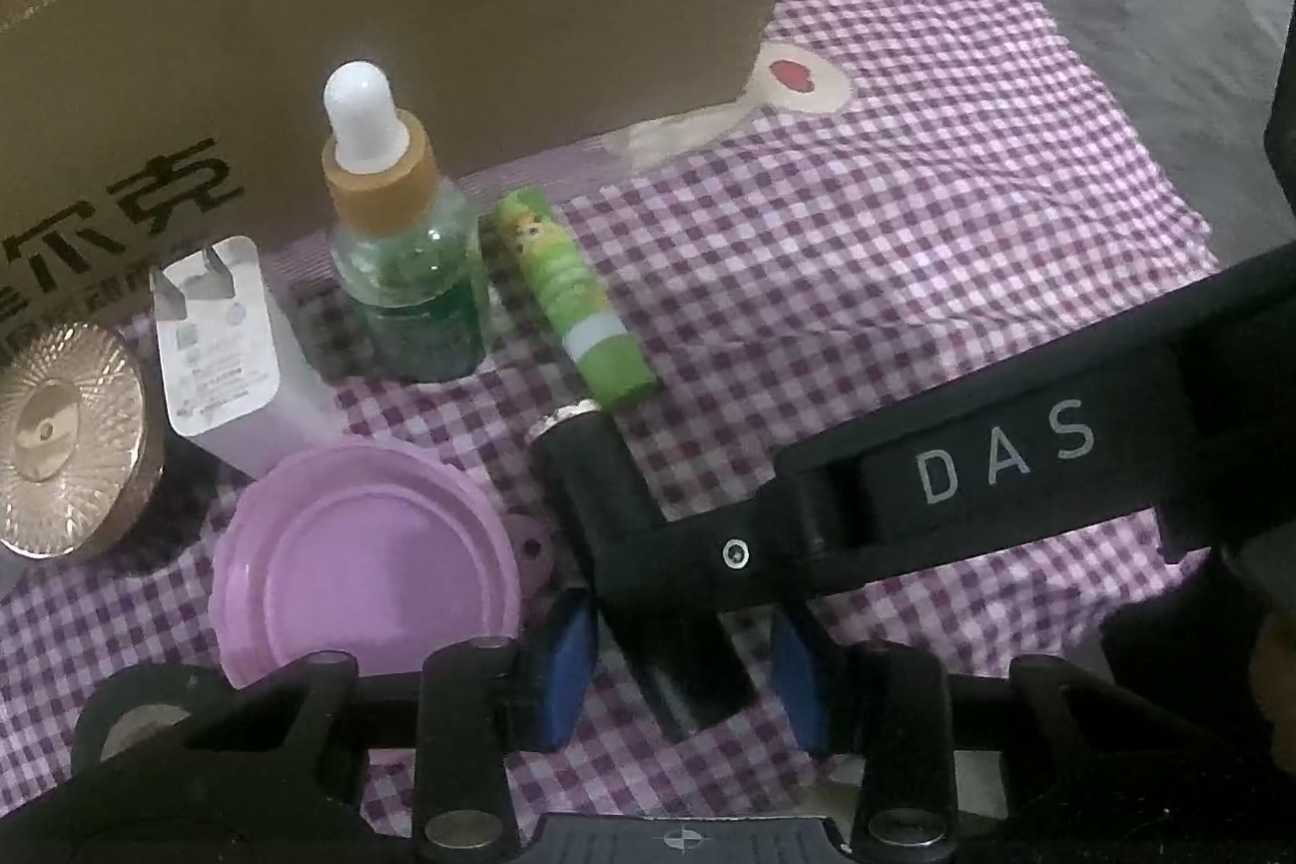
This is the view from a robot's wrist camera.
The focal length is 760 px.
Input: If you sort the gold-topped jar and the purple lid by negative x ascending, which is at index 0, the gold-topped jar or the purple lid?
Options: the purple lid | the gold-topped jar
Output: the purple lid
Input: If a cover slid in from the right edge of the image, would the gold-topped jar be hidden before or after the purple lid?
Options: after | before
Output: after
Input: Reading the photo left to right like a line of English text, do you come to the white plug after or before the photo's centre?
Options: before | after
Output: before
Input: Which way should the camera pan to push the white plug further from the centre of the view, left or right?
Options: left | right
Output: right
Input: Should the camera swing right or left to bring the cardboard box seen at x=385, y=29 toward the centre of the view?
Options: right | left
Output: left
